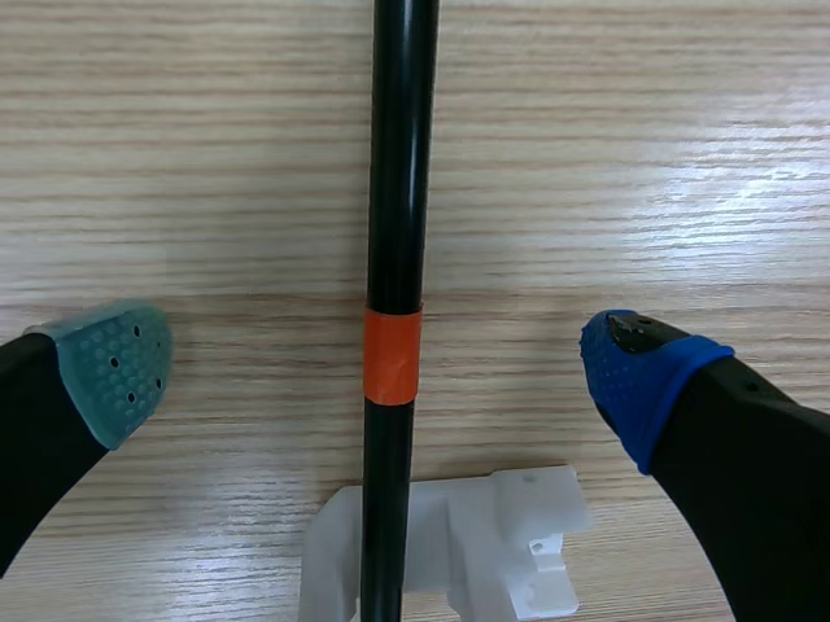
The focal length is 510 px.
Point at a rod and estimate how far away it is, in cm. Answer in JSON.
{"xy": [396, 195], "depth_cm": 10.1}
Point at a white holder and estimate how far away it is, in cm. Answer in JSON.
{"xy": [446, 546], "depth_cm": 15.5}
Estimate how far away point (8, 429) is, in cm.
7.6
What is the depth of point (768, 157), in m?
0.133
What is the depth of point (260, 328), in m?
0.139
